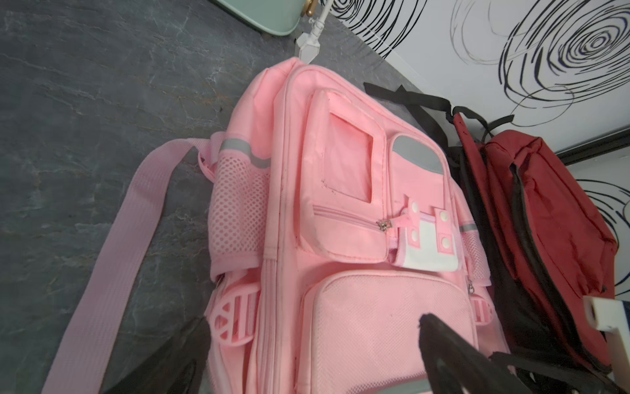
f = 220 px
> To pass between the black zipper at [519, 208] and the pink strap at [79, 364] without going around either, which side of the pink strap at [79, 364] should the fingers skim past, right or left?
Right.
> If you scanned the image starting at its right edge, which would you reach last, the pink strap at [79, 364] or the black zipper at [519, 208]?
The pink strap.
